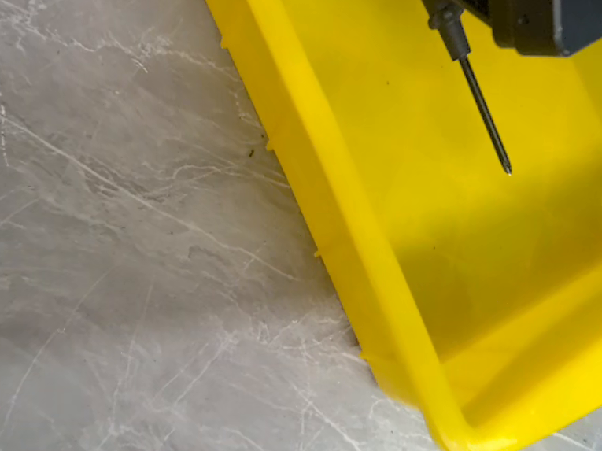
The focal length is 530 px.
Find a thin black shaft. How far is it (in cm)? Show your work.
Location: (479, 98)
Edges: (462, 57), (509, 174)
Apparent size = √((509 - 462)² + (174 - 57)²) = 126 px
Physical size ≈ 5.3 cm
Distance = focal length · physical size / apparent size = 530 · 5.3 / 126 = 22.3 cm
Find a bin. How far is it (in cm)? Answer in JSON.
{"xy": [522, 288], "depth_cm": 24.5}
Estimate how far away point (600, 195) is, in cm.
26.3
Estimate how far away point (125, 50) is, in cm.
22.8
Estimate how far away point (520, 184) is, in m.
0.254
